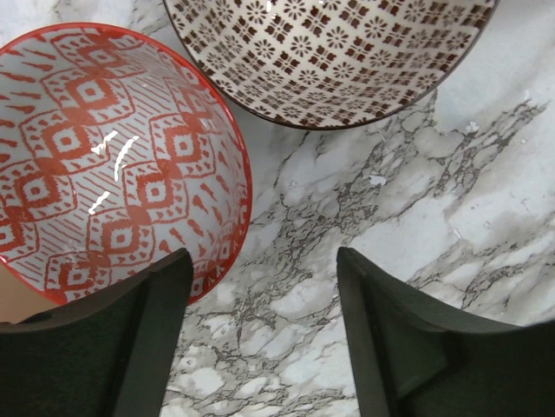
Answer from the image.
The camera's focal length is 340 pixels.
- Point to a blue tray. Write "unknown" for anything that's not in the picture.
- unknown
- Any red bowl in view? Yes or no?
- Yes
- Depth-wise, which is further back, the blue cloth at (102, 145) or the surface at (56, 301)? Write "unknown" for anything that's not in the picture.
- unknown
- Checking: how far is the brown-patterned bowl at (329, 52) from my camera right now? Write "unknown" for anything that's not in the picture.
- Around 15.8 centimeters
